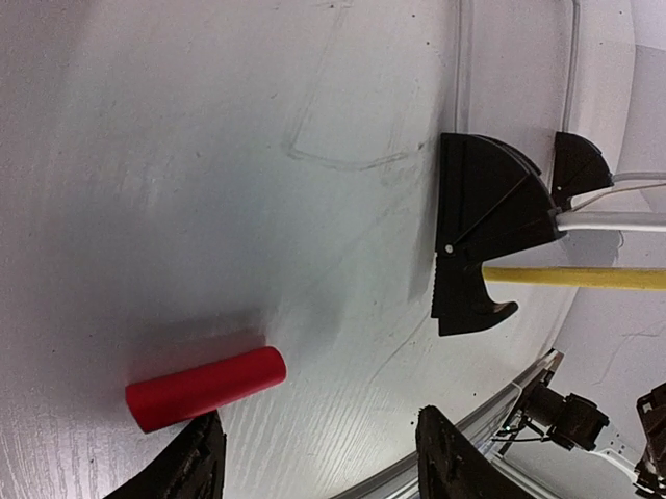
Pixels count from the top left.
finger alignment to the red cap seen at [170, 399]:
3.7 centimetres left; 2.2 centimetres up.
